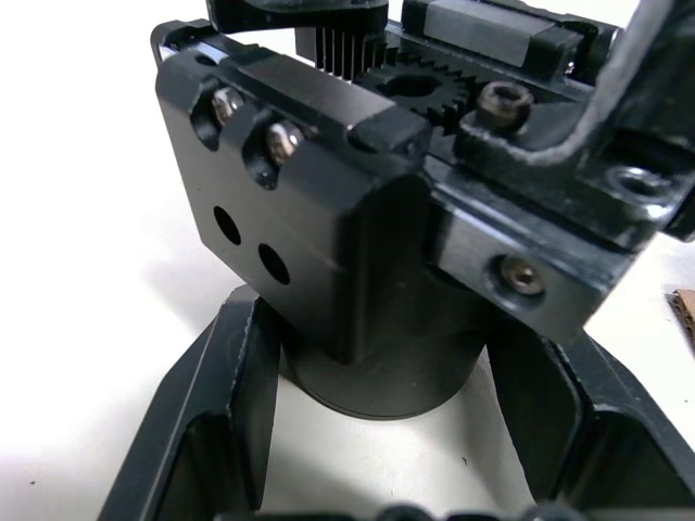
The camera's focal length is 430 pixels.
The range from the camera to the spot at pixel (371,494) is 7.7 cm.
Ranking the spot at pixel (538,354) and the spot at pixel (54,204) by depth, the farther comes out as the spot at pixel (54,204).
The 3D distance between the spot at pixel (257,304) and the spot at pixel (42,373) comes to 5.5 cm.
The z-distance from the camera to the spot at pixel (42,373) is 8.9 cm.
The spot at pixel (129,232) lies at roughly 11.7 cm from the camera.
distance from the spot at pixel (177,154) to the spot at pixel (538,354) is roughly 6.3 cm
